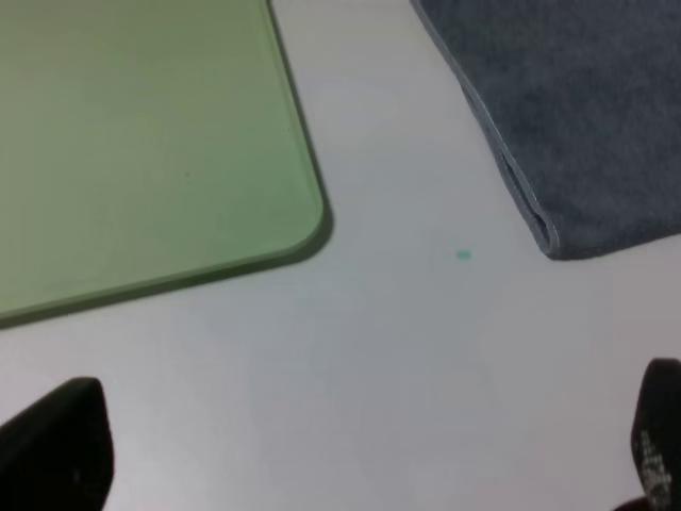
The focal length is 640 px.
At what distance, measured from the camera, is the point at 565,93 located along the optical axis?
47.9 centimetres

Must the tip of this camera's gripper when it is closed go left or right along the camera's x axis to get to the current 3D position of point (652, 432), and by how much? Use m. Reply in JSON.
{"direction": "right", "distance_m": 0.051}

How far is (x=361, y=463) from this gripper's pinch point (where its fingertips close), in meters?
0.241

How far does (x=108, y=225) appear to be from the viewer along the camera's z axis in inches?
16.97

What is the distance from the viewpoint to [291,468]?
35.0cm

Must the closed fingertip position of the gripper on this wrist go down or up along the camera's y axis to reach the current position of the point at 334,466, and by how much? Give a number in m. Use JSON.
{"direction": "down", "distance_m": 0.082}

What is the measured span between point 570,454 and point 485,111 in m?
0.245

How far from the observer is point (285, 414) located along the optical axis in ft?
1.200

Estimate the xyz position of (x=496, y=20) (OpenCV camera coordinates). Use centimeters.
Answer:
(12.0, -19.2, 52.3)

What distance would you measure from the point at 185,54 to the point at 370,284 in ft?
0.829

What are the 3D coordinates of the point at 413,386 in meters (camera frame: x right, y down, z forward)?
(0.038, 0.073, 0.373)

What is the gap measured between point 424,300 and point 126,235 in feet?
0.653

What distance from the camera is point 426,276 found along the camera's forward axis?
41.1 cm

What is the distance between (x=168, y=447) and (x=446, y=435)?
6.02 inches

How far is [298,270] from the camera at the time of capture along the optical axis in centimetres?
41.5

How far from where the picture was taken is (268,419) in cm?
36.4

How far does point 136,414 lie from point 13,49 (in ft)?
1.092

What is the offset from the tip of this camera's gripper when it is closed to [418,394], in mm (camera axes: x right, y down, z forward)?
(38, 47, 247)

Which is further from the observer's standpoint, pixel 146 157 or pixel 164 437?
pixel 146 157

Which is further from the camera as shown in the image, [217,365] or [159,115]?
[159,115]

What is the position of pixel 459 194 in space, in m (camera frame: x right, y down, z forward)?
(0.077, -0.045, 0.446)

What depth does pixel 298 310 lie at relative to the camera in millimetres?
400

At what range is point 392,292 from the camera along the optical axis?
40.6 centimetres

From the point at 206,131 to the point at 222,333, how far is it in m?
0.163

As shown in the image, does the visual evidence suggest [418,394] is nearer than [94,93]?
Yes
